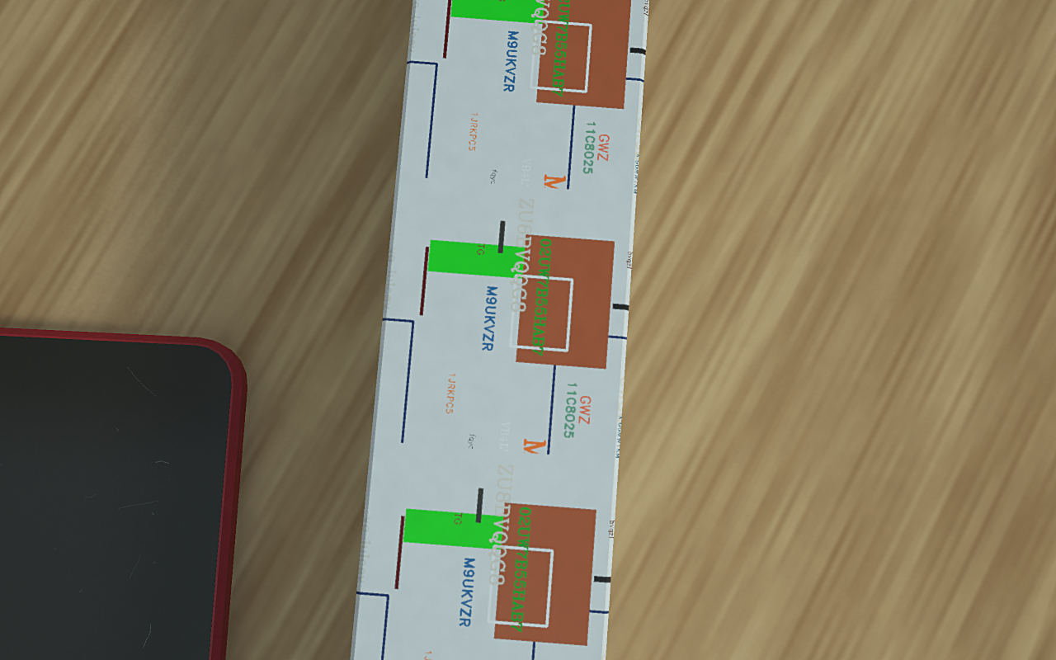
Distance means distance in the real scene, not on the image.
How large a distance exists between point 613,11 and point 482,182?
4.4 centimetres

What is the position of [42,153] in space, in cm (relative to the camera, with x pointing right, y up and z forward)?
(-11.4, 4.1, 26.0)

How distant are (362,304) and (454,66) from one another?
0.064 m

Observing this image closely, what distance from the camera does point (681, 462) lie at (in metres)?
0.253

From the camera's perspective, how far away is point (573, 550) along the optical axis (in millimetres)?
207

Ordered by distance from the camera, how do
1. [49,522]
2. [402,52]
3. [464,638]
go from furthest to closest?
[402,52]
[49,522]
[464,638]

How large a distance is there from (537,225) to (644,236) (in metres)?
0.051

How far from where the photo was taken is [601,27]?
0.221 meters

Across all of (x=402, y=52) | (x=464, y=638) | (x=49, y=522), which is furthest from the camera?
(x=402, y=52)

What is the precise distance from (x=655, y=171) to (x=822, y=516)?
8.8 centimetres

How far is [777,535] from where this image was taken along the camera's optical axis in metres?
0.251

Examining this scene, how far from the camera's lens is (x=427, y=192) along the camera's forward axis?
0.708 feet

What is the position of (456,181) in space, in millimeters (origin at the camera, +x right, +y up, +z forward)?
(-14, 29, 216)

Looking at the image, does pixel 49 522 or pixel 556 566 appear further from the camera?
pixel 49 522

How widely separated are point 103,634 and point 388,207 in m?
0.113

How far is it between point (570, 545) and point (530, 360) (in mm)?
36

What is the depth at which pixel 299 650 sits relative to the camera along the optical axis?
246 millimetres

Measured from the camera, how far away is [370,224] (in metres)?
0.259

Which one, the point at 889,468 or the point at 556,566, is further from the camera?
the point at 889,468

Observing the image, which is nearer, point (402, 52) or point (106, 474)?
point (106, 474)

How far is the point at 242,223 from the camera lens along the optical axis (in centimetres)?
25.9

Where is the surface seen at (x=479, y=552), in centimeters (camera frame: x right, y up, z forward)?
(-0.9, -4.1, 20.7)

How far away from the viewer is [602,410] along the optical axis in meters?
0.211
